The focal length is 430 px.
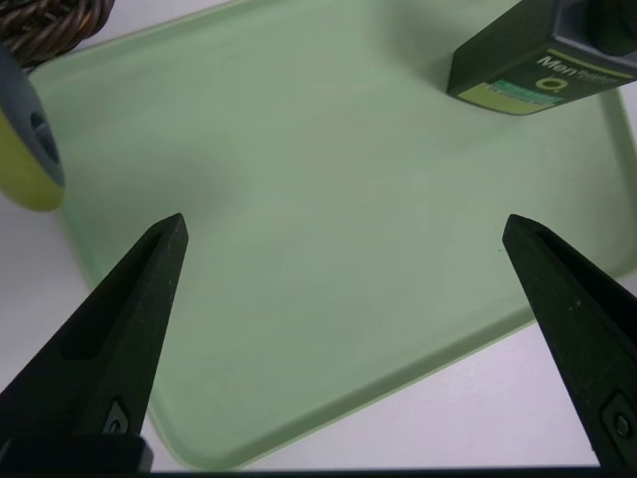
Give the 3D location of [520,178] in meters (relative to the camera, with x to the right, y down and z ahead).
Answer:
(0.145, -0.043, 0.308)

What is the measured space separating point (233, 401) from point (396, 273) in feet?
0.448

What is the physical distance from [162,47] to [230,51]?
41mm

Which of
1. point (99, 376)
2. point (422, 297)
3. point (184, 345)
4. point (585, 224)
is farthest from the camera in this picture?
point (585, 224)

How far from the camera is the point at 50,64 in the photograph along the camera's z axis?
238 mm

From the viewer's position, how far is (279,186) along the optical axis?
0.903 ft

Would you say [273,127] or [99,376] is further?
[273,127]

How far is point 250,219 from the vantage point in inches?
10.73

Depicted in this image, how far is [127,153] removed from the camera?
0.841 ft

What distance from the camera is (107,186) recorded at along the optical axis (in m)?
0.255

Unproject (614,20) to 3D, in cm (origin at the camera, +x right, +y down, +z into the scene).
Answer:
(12.8, -9.5, 18.6)

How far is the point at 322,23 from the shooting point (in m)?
0.276

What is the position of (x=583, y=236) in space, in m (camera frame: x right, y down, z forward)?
(0.199, -0.002, 0.320)

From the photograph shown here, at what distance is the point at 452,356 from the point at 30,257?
11.07 inches

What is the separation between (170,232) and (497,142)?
0.862 feet

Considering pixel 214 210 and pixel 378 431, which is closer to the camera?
pixel 214 210

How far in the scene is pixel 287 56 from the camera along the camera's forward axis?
27.3cm

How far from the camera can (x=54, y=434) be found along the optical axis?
0.195 ft

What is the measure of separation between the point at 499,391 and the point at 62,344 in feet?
1.028

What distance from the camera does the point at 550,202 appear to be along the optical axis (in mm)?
314

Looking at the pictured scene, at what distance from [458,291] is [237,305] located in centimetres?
15.3

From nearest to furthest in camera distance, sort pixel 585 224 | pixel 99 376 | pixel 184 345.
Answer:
pixel 99 376 → pixel 184 345 → pixel 585 224
